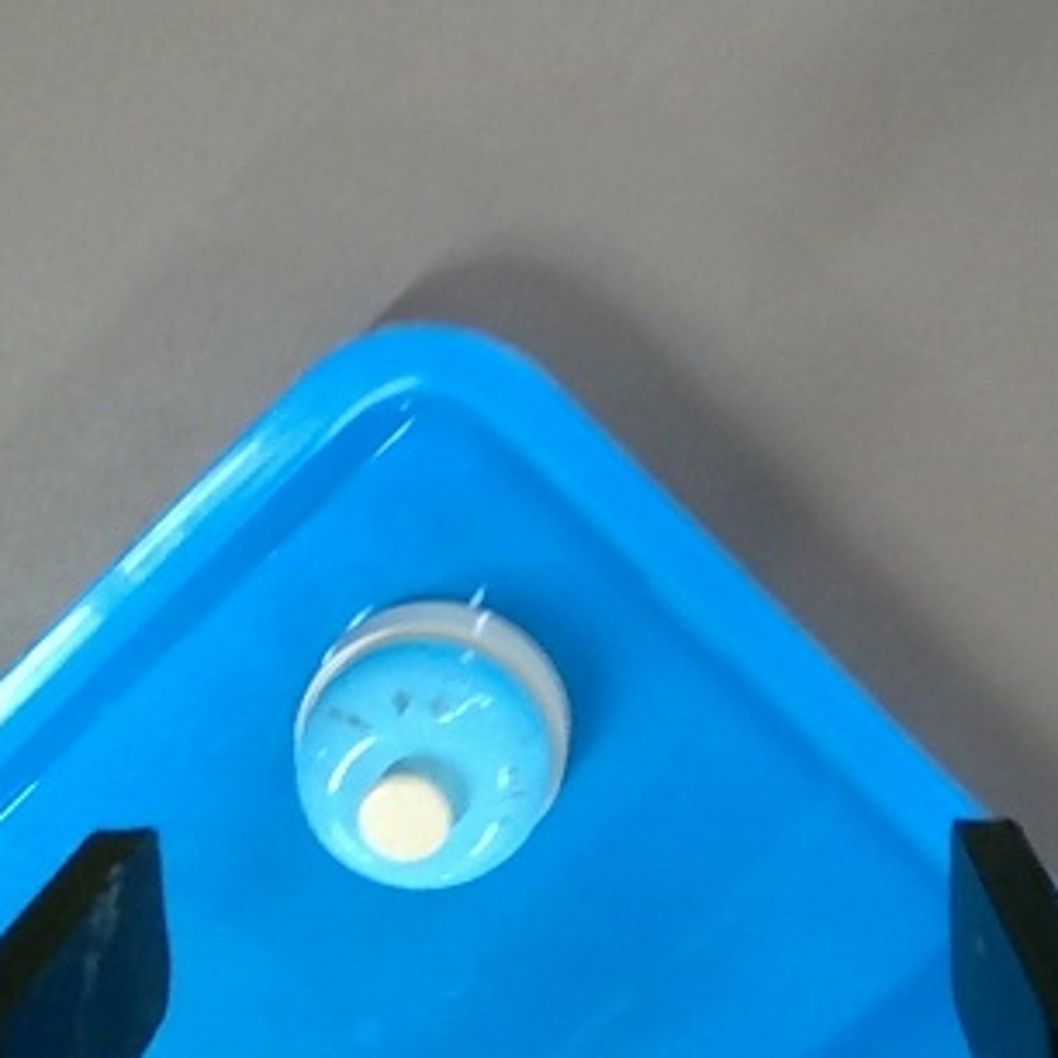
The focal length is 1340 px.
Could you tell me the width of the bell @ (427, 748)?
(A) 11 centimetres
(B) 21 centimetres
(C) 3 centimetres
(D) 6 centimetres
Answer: (D) 6 centimetres
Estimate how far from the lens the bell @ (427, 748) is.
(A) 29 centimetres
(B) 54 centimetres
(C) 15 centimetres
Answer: (A) 29 centimetres
